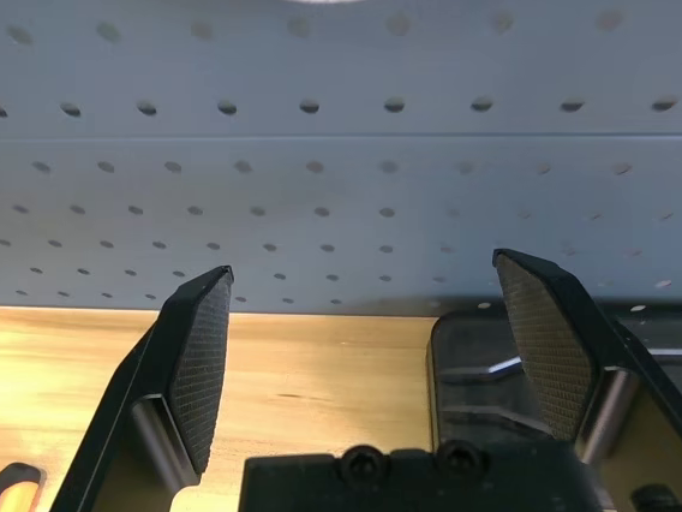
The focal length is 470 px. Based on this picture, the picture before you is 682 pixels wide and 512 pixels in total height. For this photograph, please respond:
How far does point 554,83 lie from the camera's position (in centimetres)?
21.2

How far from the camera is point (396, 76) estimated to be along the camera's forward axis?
207 mm

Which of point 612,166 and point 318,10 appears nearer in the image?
point 318,10

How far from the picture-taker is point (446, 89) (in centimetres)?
21.3

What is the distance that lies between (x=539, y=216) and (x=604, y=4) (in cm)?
13.9

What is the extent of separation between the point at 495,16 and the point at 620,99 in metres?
0.082

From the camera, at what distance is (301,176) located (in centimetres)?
25.8

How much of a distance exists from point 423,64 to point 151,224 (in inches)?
7.25

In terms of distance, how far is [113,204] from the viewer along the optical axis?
0.270 meters

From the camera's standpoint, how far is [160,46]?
19.0 centimetres

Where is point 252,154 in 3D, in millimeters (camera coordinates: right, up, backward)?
(-46, 53, -243)

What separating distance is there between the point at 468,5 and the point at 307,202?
13.6 cm

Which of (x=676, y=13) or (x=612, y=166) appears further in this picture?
(x=612, y=166)

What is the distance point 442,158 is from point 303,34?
100 millimetres

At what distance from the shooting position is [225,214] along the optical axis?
0.926 feet

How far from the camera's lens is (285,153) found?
243 mm

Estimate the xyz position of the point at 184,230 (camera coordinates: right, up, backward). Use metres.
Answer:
(-0.097, 0.016, -0.292)

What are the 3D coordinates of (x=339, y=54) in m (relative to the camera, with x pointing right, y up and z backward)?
(-0.001, 0.085, -0.197)

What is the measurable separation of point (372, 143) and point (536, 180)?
10.0 cm

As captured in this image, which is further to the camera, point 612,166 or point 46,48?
point 612,166

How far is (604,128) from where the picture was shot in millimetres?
236
